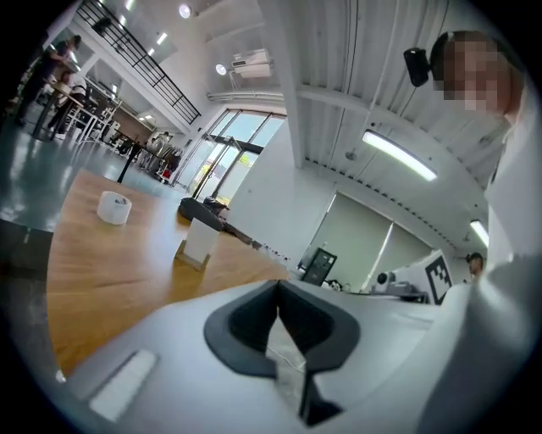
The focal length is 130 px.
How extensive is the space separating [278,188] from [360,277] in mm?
2956

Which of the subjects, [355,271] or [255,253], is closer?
[255,253]

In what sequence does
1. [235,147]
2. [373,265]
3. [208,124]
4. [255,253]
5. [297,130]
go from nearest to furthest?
[255,253]
[297,130]
[373,265]
[235,147]
[208,124]

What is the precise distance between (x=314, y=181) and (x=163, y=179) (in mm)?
5232

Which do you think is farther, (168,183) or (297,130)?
(168,183)

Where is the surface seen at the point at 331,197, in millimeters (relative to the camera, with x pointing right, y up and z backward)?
(1389, 439, -2847)

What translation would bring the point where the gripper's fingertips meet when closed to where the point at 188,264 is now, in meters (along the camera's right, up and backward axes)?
(-0.274, -0.100, -0.237)

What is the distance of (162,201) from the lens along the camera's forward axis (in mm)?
726

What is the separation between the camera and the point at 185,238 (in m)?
0.493

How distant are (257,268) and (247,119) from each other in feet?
18.432

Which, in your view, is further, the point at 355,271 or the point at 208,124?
the point at 208,124

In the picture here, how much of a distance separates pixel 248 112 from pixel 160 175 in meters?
4.294

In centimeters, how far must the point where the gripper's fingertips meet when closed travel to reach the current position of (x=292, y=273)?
295.5

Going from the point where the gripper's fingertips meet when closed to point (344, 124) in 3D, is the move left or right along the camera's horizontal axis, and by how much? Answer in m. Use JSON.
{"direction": "right", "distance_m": 1.091}

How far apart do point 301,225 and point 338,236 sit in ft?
2.949

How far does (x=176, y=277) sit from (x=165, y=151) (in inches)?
253.99

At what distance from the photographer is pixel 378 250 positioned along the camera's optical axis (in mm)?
2474

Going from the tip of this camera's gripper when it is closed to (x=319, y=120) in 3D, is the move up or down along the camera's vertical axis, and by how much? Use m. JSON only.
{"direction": "up", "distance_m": 1.654}

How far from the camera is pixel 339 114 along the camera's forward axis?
145.8cm

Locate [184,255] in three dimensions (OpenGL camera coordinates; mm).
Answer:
(-290, -128, -360)

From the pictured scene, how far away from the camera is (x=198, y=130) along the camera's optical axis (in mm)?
4477

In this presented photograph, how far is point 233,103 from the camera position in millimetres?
4259

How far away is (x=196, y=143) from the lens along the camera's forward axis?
414.0 centimetres

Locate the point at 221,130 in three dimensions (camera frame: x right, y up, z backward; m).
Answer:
(-2.146, 3.584, -4.555)

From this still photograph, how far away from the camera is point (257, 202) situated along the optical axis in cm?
325.0

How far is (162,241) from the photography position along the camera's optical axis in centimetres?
36.2

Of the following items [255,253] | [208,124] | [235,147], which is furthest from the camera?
[208,124]
